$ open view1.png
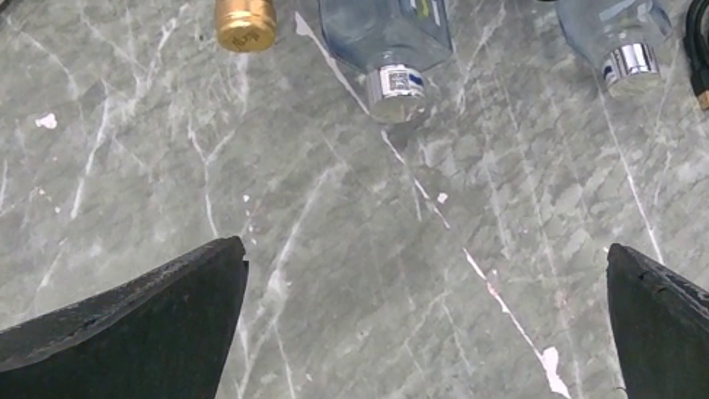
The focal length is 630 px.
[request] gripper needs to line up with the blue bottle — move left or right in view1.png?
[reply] Right
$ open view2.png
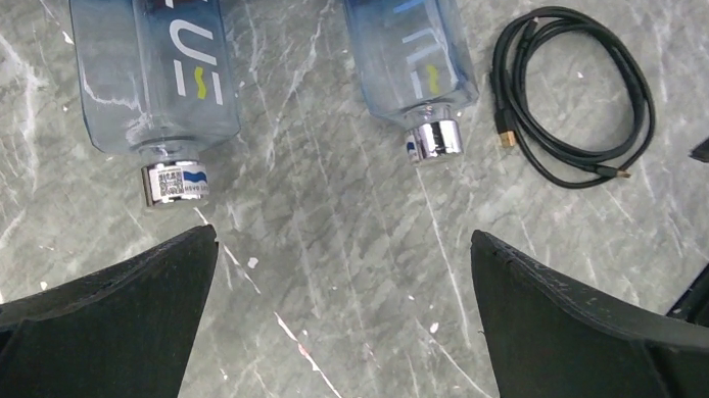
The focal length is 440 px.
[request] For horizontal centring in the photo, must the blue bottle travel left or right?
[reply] Right
